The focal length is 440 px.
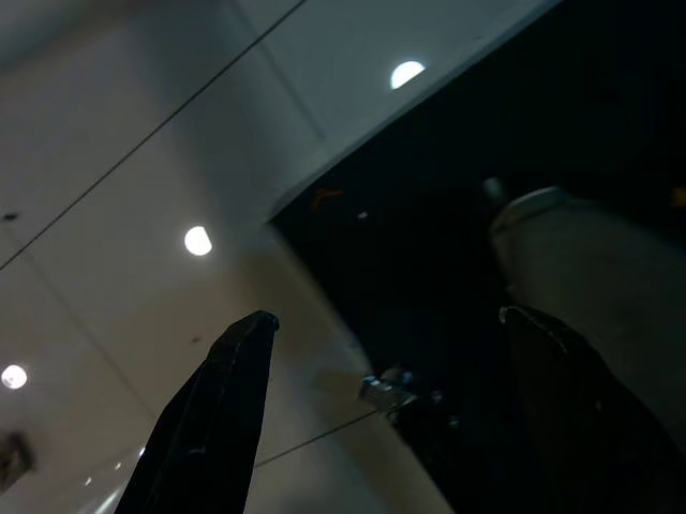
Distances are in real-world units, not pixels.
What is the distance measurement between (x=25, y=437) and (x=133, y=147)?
614 mm

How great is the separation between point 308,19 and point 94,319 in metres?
0.65

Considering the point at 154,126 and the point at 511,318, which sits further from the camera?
the point at 154,126

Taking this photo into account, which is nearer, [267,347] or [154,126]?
[267,347]

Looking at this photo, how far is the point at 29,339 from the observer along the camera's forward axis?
0.84 m

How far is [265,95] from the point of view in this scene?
63.6 cm

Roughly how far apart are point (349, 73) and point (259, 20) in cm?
14.8

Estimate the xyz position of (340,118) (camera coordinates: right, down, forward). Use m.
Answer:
(-0.009, -0.195, 0.614)

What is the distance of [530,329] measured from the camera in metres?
0.10

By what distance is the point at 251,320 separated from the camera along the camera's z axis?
103 mm

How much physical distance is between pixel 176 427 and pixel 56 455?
1.01 m

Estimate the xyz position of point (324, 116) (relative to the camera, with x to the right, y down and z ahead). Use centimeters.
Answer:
(-3.2, -20.0, 62.0)

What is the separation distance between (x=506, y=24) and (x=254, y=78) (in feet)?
1.14

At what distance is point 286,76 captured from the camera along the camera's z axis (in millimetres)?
625

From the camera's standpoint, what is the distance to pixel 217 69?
2.104ft

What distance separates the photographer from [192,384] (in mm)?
80

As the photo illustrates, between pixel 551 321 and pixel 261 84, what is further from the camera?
pixel 261 84

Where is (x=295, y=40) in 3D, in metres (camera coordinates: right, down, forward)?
(-0.072, -0.306, 0.612)

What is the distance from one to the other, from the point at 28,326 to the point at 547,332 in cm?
99.6

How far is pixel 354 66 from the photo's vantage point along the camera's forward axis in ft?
1.97

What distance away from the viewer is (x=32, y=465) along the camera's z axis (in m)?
0.85
